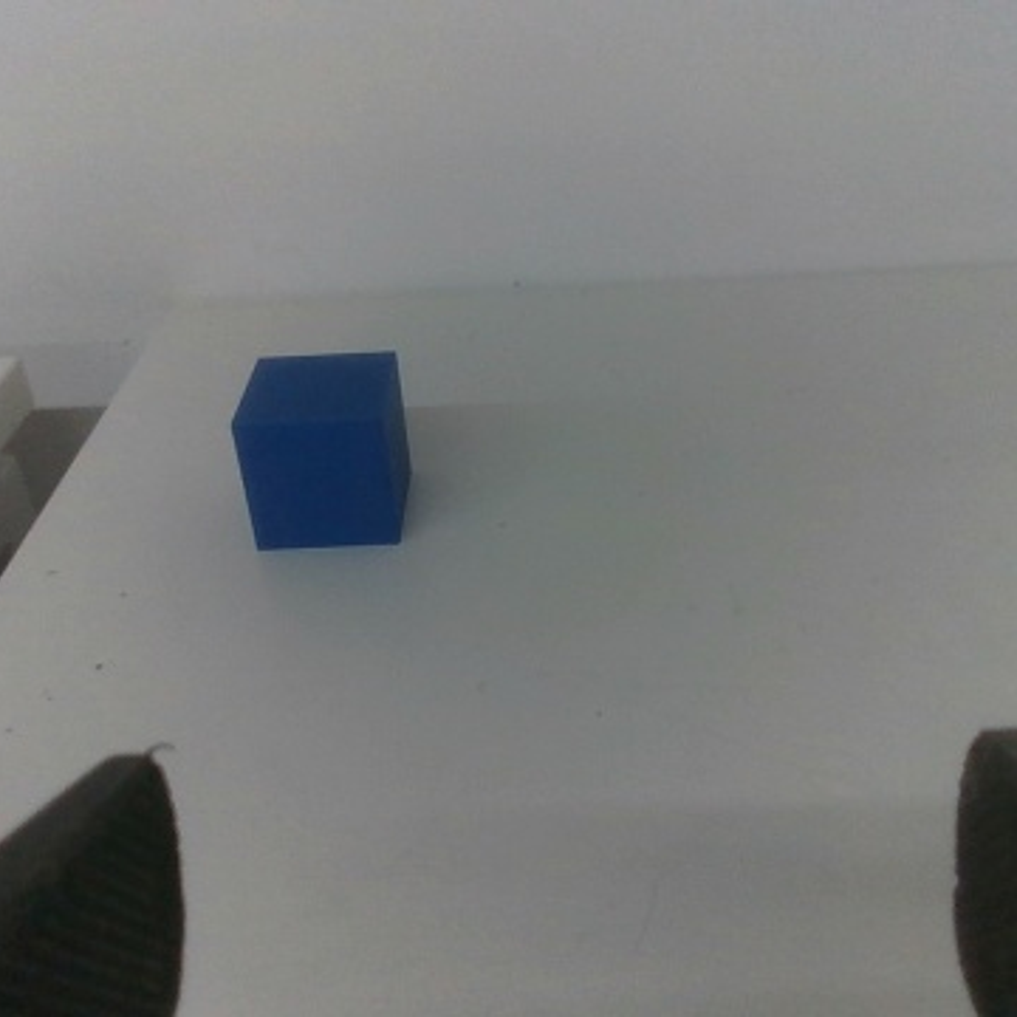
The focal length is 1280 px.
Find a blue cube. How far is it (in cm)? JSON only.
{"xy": [320, 413], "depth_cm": 40.9}
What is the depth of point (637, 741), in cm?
35.0
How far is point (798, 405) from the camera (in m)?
0.507
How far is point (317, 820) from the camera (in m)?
0.332
